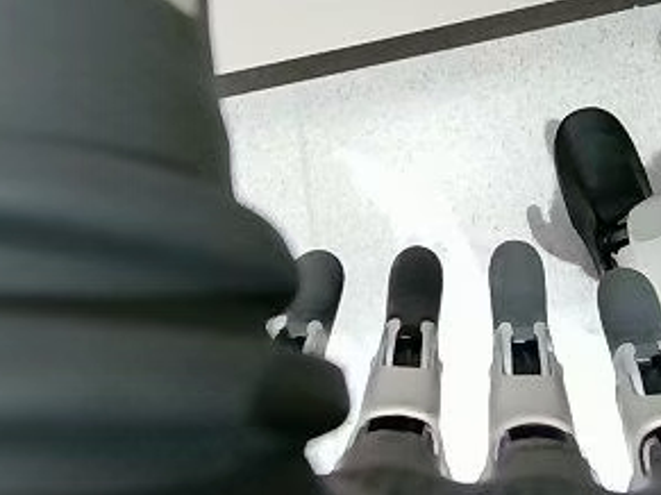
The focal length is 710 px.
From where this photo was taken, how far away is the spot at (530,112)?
49.5 cm

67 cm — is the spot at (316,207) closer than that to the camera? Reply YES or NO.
YES

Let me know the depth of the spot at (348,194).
51.6 cm

